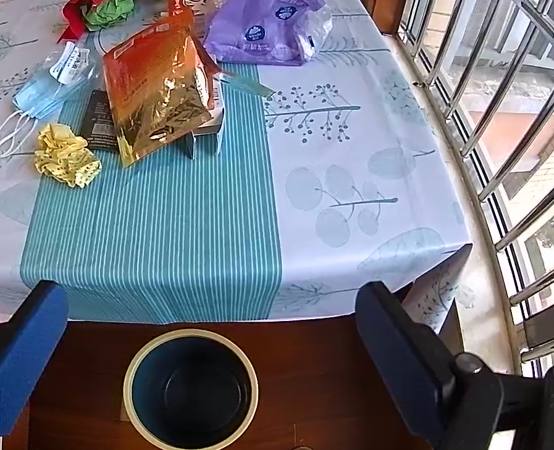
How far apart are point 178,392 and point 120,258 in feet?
2.129

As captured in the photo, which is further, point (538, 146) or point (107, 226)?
point (538, 146)

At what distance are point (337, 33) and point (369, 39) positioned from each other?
0.145 ft

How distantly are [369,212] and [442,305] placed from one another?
0.165 meters

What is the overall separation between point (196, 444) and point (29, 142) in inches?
23.39

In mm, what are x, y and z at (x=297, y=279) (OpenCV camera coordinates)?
(18, 45, 315)

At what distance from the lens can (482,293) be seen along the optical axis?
0.665 metres

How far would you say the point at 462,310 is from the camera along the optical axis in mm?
648

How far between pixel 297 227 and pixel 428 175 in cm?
14.7

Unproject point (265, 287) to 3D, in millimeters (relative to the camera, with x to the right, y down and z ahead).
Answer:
(-9, 54, 322)

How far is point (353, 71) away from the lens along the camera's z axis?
419 mm

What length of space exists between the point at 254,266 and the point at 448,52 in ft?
2.634

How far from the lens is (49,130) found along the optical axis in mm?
305

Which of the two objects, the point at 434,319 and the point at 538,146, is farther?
the point at 538,146

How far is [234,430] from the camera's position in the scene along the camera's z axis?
1.992 ft

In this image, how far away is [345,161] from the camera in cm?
35.7

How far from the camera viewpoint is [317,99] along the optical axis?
392mm

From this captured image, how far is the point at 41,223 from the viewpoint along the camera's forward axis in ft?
0.986

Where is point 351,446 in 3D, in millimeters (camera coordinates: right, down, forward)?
(200, 542, 804)

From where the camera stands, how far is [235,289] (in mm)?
319

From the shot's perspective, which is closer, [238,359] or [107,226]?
[107,226]

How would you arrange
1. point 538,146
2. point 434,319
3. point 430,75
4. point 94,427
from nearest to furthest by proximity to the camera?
point 434,319, point 538,146, point 94,427, point 430,75

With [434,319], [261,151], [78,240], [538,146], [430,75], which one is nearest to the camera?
[78,240]
